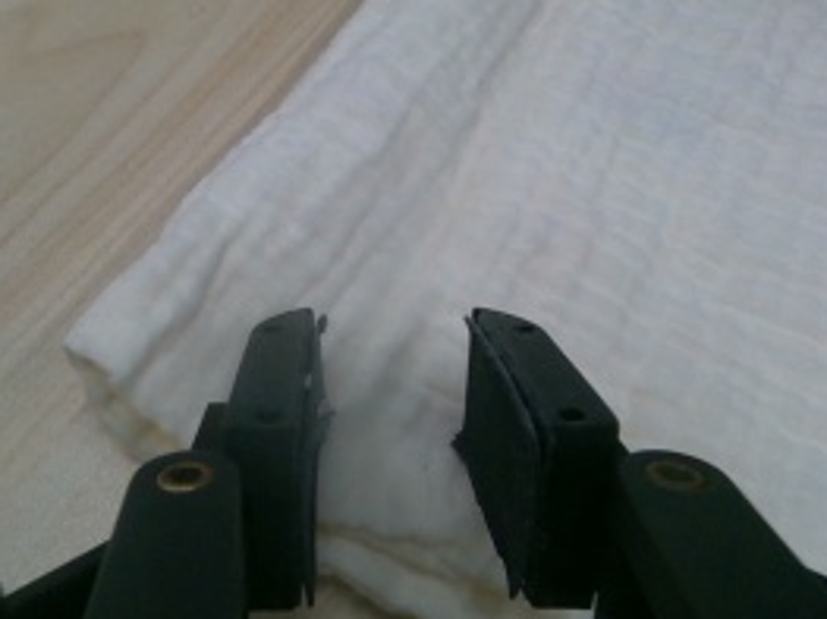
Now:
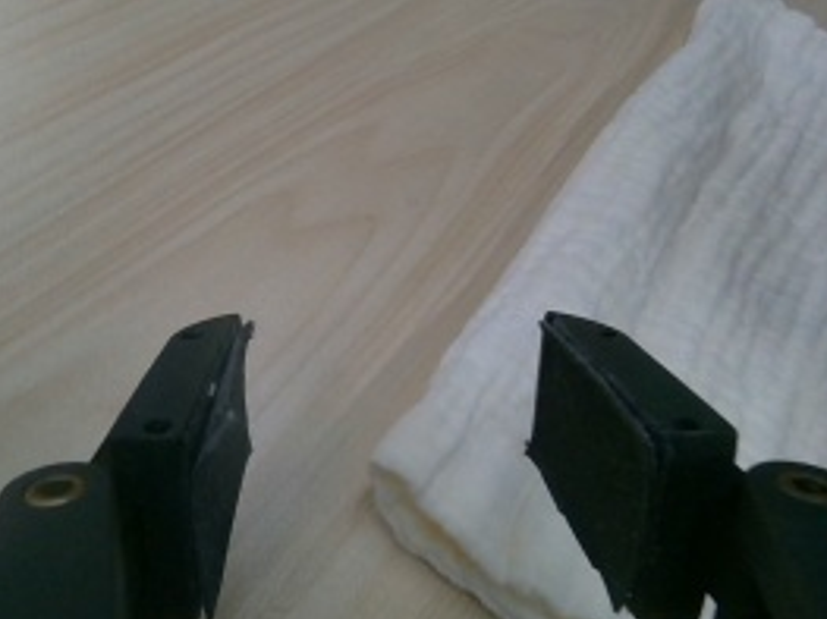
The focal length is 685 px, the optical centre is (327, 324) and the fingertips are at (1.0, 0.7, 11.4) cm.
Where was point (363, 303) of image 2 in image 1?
[120, 133]
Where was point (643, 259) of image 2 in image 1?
[471, 61]
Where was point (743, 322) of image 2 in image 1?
[604, 130]
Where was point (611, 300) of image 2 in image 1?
[423, 113]
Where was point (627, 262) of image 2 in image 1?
[448, 64]
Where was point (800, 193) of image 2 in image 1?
out of view
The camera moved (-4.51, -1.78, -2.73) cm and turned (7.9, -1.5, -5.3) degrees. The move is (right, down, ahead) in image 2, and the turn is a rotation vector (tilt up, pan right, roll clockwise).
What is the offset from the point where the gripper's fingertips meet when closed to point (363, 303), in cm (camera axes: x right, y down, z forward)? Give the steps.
In image 1: (120, 133)
Lens distortion: small
Corrected for the turn = (120, 133) rotated by (-7.9, 1.5, 5.3) degrees = (159, 216)
Shift in x = 159 − 363 = -204 px
Pixels from centre = 159 − 327 = -168 px
Depth = (focal length × move right − pixels from centre × move ahead) / shift = (685 × (-4.51) − (-168) × (-2.73)) / (-204) = (-3089.35 − 458.64) / (-204) = -3547.99 / (-204) = 17.4 cm
Right of the camera = (x − centre x) × depth / focal length = (363 − 327) × 17.4 / 685 = 0.9 cm
Down from the camera = (y − centre y) × depth / focal length = (303 − 324) × 17.4 / 685 = -0.5 cm
Offset = (right, down, depth) − fingertips = (0.9, -0.5, 17.4) − (1.0, 0.7, 11.4) = (-0.1, -1.2, 6.0) cm
Would closing now pinch that exact spot? no
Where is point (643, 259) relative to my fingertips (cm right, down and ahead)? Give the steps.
In image 1: (471, 61)
Lens distortion: small
Corrected for the turn = (471, 61) rotated by (-7.9, 1.5, 5.3) degrees = (502, 178)
Shift in x = 502 − 643 = -141 px
Pixels from centre = 502 − 327 = 175 px
Depth = (focal length × move right − pixels from centre × move ahead) / shift = (685 × (-4.51) − 175 × (-2.73)) / (-141) = (-3089.35 − (-477.75)) / (-141) = -2611.6 / (-141) = 18.5 cm
Right of the camera = (x − centre x) × depth / focal length = (643 − 327) × 18.5 / 685 = 8.5 cm
Down from the camera = (y − centre y) × depth / focal length = (259 − 324) × 18.5 / 685 = -1.8 cm
Offset = (right, down, depth) − fingertips = (8.5, -1.8, 18.5) − (1.0, 0.7, 11.4) = (7.5, -2.5, 7.1) cm
Would closing now pinch that exact spot? no
